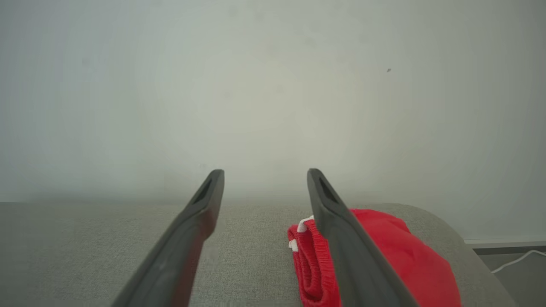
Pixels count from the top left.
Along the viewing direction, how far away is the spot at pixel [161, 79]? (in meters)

0.358 meters

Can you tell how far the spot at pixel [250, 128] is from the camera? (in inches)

16.3 inches

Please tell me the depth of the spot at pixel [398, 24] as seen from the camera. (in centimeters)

31.8 centimeters

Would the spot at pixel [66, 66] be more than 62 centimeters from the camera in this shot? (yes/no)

no

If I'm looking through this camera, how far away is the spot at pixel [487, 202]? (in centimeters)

54.3 centimeters

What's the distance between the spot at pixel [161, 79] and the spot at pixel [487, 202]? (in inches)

33.2 inches

